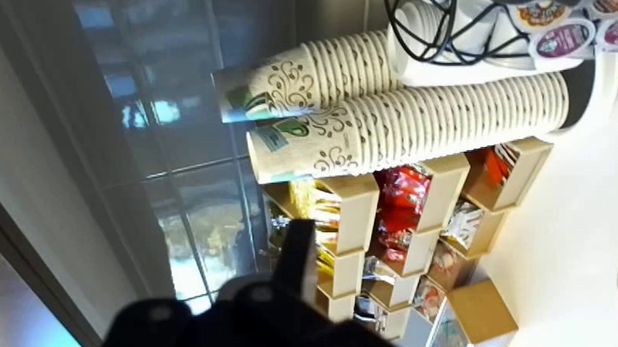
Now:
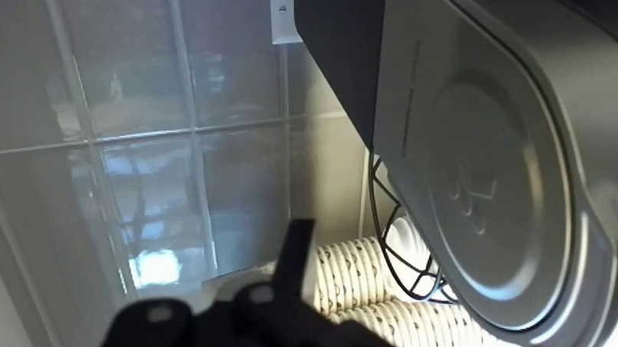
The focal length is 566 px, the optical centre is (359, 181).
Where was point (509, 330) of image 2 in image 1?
out of view
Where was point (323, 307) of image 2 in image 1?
[331, 95]
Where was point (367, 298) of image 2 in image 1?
[373, 88]
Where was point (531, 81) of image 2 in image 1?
out of view
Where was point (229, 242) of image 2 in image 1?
[236, 38]
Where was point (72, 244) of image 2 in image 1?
[80, 38]
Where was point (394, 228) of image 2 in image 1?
[401, 10]
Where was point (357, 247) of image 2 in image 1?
[363, 39]
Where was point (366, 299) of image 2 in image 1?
[373, 88]
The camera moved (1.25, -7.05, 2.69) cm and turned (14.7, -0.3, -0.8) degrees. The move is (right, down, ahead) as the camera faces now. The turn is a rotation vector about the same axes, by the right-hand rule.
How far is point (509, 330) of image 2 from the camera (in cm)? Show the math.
In image 1: out of view, so can't triangulate
Depth ≈ 20.5 cm
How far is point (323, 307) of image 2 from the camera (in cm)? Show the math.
In image 1: (331, 95)
Lens distortion: small
Corrected for the turn = (331, 95) rotated by (-14.7, 0.3, 0.8) degrees = (334, 241)
Disparity in y = 241 - 307 = -66 px
Pixels from centre = 241 - 181 = 60 px
Depth = (focal length * move down - pixels from centre * move ahead) / disparity = (566 * (-7.05) - 60 * 2.69) / (-66) = (-3990.3 - 161.4) / (-66) = -4151.7 / (-66) = 62.9 cm
